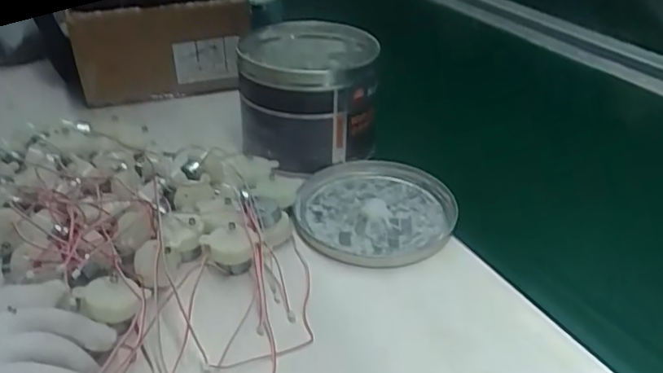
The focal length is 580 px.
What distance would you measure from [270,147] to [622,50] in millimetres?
536

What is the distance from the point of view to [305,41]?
0.545 metres

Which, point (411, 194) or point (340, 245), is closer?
point (340, 245)

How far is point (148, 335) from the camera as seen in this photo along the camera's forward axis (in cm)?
34.8

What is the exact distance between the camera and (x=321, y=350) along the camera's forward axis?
356 mm

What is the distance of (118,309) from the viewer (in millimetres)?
348

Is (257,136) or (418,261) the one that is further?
(257,136)

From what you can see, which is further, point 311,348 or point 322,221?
point 322,221

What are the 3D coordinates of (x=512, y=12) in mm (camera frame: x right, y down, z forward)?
(246, -236, 784)

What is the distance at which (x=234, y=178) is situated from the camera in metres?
0.454

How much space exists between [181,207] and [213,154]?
0.060 meters

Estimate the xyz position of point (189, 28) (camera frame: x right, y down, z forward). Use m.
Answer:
(-0.139, -0.155, 0.566)

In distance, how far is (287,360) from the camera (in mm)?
347

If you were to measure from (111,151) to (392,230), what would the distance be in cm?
24.0

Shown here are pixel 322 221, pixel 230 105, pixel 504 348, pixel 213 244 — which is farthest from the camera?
pixel 230 105

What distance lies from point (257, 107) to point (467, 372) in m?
0.268

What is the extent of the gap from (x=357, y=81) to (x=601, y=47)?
447 millimetres

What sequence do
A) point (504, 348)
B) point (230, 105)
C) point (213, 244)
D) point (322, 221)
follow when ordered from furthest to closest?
point (230, 105)
point (322, 221)
point (213, 244)
point (504, 348)

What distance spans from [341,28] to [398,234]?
0.674 ft

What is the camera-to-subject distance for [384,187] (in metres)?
0.497

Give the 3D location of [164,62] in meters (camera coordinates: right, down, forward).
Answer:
(-0.173, -0.129, 0.600)

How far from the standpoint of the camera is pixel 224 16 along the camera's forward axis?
1.862 ft

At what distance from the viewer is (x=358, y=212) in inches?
18.41
